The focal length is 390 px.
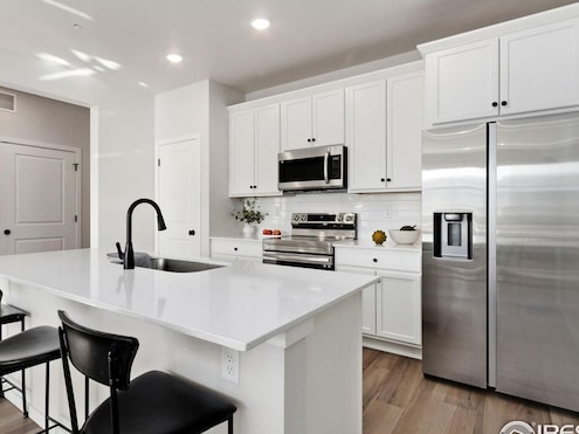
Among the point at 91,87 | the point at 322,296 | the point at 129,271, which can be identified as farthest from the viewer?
the point at 91,87

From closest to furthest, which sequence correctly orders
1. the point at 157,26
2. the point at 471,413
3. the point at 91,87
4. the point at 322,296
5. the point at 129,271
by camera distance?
the point at 322,296 → the point at 129,271 → the point at 471,413 → the point at 157,26 → the point at 91,87

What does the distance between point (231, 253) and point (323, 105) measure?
5.90 feet

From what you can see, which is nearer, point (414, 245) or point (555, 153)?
point (555, 153)

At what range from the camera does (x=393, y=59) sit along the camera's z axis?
150 inches

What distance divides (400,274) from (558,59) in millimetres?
1726

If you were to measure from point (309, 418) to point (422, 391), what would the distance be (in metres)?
1.55

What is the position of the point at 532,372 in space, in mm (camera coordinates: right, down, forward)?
(1457, 938, 2379)

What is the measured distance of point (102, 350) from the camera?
3.20 feet

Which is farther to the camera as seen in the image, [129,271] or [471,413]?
[471,413]

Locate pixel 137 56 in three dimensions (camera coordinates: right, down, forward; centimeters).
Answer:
(-146, -153, 367)

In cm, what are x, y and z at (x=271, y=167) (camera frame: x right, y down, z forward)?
(-20, -53, 419)

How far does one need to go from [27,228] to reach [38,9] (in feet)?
9.09

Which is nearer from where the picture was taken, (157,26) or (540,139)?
(540,139)

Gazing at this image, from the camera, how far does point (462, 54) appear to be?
2.76m

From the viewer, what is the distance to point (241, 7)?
286cm

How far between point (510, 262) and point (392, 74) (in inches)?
74.6

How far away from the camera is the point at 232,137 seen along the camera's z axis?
454cm

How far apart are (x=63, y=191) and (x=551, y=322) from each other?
5.29 metres

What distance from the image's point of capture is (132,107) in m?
4.53

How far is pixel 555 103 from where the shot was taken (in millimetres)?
2472

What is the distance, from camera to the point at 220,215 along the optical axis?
4.45 m

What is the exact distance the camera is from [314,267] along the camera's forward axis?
11.6 ft
